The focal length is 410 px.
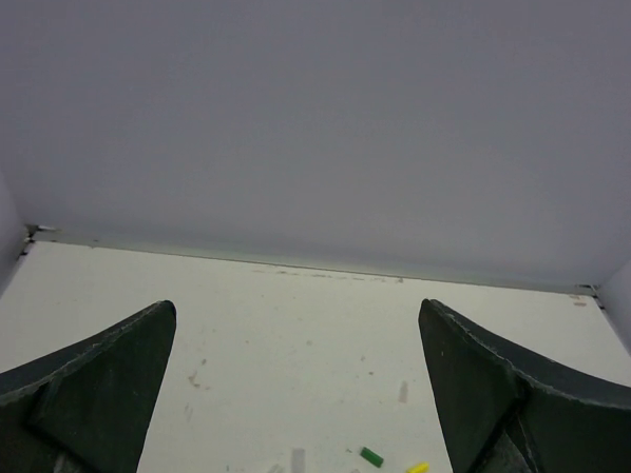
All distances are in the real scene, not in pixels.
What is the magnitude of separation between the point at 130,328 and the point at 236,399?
19.90 inches

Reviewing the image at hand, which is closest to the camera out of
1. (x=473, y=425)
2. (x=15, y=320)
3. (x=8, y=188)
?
(x=473, y=425)

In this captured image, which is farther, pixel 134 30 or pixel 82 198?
pixel 82 198

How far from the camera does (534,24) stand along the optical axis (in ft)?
1.714

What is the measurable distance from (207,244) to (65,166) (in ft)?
0.839

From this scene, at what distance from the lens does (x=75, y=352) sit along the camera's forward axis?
0.317 ft

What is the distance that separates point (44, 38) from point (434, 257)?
2.337 feet

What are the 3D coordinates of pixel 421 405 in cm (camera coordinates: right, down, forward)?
(16.2, 25.7, 61.8)

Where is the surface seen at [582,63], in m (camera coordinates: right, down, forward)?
(0.373, -0.241, 0.561)

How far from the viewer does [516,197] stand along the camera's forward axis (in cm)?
72.3

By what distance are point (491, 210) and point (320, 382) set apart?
43.1cm

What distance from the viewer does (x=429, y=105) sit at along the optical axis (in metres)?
0.596

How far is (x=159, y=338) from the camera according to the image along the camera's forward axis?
0.132 m

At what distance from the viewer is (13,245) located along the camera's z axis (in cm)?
70.1

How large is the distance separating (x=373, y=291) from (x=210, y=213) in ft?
1.069

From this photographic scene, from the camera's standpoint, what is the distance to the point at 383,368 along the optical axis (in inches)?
25.68

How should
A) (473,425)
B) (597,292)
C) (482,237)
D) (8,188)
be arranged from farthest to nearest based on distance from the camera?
(597,292) > (482,237) > (8,188) > (473,425)

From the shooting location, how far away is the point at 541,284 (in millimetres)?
882

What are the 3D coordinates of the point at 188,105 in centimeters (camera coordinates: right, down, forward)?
(-17.8, -18.3, 58.1)

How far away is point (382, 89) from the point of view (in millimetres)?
576

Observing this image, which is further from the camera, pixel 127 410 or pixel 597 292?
pixel 597 292

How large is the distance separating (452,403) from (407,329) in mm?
626
